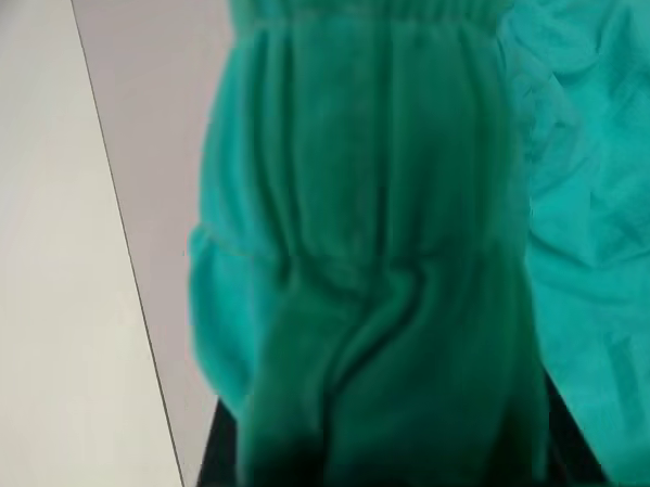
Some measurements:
<question>which one closer to camera, point (132, 368) or point (12, 386)? Answer in JSON.</question>
<answer>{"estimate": "point (132, 368)"}</answer>
<question>Identify whichever of point (78, 24) and point (623, 338) lies farther from the camera. Answer in JSON.</question>
<answer>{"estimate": "point (78, 24)"}</answer>
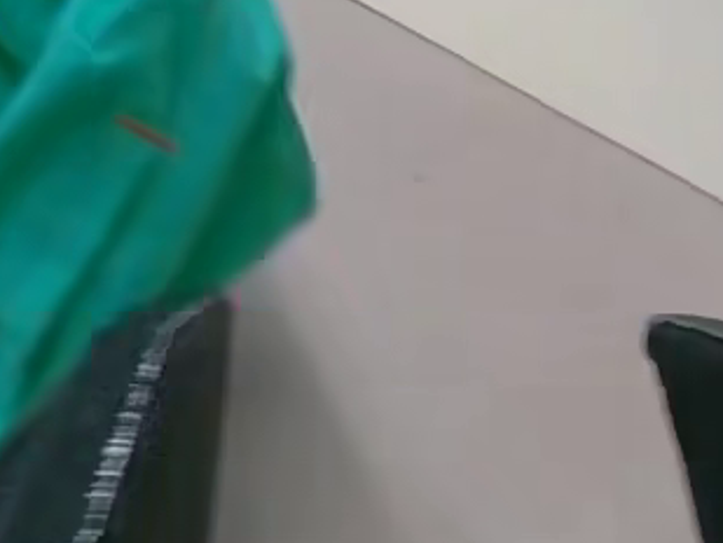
<question>which one closer to camera, point (703, 176) or point (700, 387)? Answer in JSON.</question>
<answer>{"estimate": "point (700, 387)"}</answer>
<question>Identify whichever of point (181, 8) and point (623, 186) lies farther from the camera. Answer in JSON.</question>
<answer>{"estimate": "point (623, 186)"}</answer>
